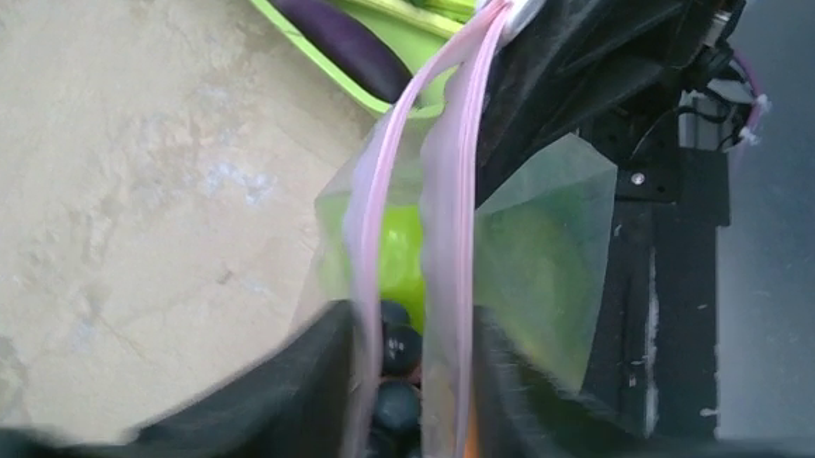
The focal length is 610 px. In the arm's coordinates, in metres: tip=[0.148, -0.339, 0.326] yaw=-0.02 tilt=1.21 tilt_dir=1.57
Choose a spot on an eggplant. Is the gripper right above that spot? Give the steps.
Eggplant: pixel (336, 34)
Going straight down, the gripper lands at: (439, 406)
Offset right in the image ≈ -0.086 m
Offset up in the image ≈ 0.283 m
Image right, in the arm's axes = (cos(yaw), sin(yaw)) = (cos(-0.02), sin(-0.02)) = (1.000, -0.020)
Image up, in the arm's axes = (-sin(yaw), cos(yaw)) = (0.020, 1.000)
Move = offset right · image right + offset up · image up = -0.086 · (1.000, -0.020) + 0.283 · (0.020, 1.000) = (-0.080, 0.285) m
Target = tip + move = (0.148, -0.339) + (-0.080, 0.285) = (0.068, -0.054) m
Distance to move = √((-0.080)² + 0.285²) = 0.296 m
Lined up (within 0.02 m)? 0.296 ≥ 0.02, so no
